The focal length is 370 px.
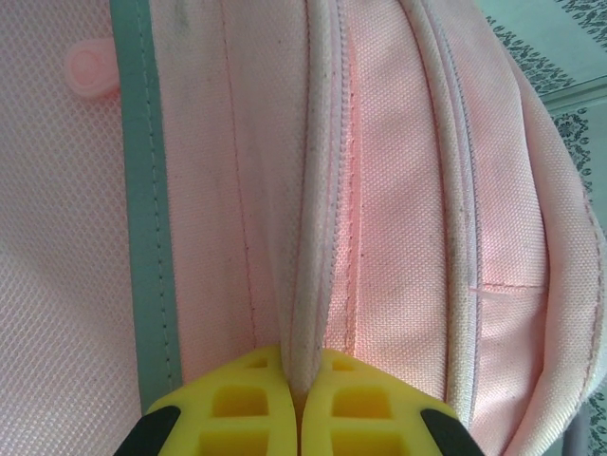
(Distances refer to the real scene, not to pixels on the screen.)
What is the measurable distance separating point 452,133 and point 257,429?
0.088 m

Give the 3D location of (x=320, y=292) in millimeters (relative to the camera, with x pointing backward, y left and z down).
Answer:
(-76, -5, 12)

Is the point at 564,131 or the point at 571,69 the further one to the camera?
the point at 564,131

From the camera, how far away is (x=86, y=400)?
0.101 metres

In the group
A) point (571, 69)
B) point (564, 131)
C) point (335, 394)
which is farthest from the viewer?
point (564, 131)

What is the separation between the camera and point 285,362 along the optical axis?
80 millimetres

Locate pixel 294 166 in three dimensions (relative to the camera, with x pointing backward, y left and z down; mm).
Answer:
(-78, 1, -13)

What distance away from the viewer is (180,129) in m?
0.098

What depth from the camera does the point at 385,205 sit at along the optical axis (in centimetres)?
9.8

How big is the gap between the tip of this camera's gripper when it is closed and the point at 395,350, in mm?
26

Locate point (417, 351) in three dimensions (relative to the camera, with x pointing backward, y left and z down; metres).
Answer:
(-0.100, -0.032, 0.032)

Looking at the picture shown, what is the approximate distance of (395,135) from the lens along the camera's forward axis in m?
0.100

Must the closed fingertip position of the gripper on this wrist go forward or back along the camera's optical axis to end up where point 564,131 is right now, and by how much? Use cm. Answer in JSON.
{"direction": "forward", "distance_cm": 64.3}

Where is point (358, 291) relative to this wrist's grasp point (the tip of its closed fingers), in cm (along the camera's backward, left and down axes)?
(-0.2, -1.5, -1.9)

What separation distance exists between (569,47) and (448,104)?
65.5 cm

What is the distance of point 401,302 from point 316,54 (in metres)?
0.064

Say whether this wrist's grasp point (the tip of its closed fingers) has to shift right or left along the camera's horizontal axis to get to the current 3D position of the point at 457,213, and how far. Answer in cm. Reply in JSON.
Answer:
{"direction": "right", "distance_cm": 4.2}

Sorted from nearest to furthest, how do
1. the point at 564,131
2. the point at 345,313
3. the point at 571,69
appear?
1. the point at 345,313
2. the point at 571,69
3. the point at 564,131

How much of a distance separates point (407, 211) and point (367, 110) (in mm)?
28

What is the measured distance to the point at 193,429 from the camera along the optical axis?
0.189ft

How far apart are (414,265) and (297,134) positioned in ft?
0.156

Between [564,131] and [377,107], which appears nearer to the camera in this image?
[377,107]

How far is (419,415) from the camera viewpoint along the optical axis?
2.41 inches

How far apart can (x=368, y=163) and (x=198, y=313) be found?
59mm

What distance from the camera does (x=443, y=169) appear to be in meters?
0.101

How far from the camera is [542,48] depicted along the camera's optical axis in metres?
0.579

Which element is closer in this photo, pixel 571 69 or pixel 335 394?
pixel 335 394
